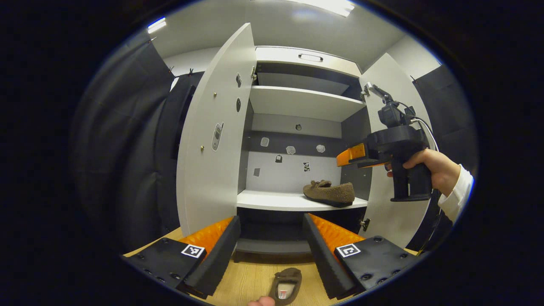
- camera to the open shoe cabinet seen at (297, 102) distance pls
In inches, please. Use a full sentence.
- Seen from the camera, the open shoe cabinet seen at (297, 102) lies at a depth of 22 in.
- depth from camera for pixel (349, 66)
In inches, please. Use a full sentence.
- The camera is separated from pixel (349, 66) by 19 in.
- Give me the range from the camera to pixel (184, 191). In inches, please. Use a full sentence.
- Relative to the camera, pixel (184, 191) sits at a depth of 5 in.
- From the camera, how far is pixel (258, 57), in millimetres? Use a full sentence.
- Along the camera's viewing axis, pixel (258, 57) is 500 mm out.
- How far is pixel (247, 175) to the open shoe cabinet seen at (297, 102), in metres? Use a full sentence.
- The direct distance between pixel (247, 175) and the open shoe cabinet seen at (297, 102) works out to 0.49 m.
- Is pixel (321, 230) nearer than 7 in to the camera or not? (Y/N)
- Y.
